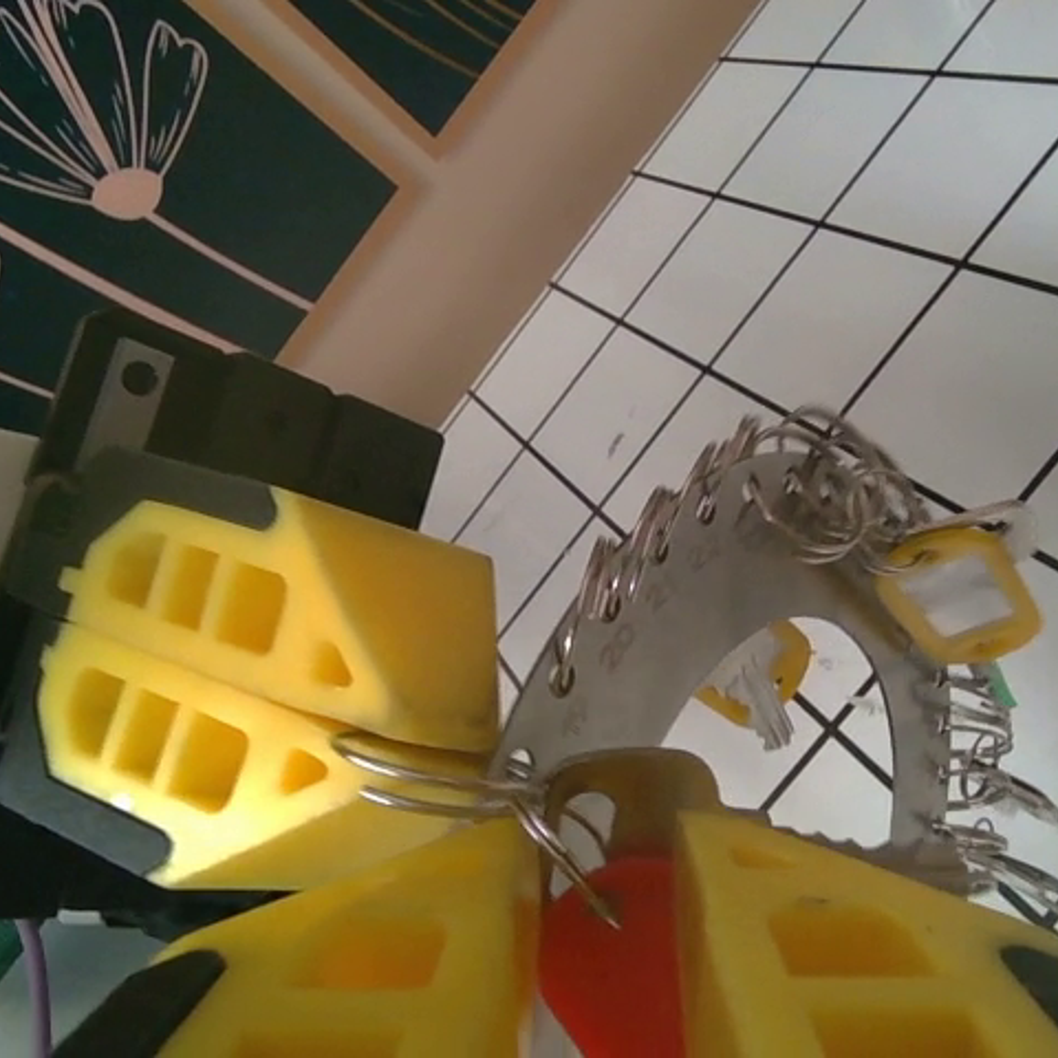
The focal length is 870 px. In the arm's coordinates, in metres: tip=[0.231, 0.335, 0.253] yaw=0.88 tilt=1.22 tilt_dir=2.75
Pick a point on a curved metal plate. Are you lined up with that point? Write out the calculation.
Curved metal plate: at (644, 649)
Going straight down, the gripper lands at: (609, 860)
Offset right in the picture ~ 0.001 m
Offset up in the picture ~ 0.029 m
Picture right, in the arm's axes = (cos(yaw), sin(yaw)) = (cos(0.88), sin(0.88)) = (0.637, 0.771)
Picture up, in the arm's axes = (-sin(yaw), cos(yaw)) = (-0.771, 0.637)
Move = offset right * picture right + offset up * picture up = 0.001 * (0.637, 0.771) + 0.029 * (-0.771, 0.637) = (-0.022, 0.019) m
Target = tip + move = (0.231, 0.335) + (-0.022, 0.019) = (0.209, 0.354) m
Length of the move = sqrt((-0.022)**2 + 0.019**2) = 0.029 m
Lined up (within 0.02 m)? 0.029 >= 0.02, so no
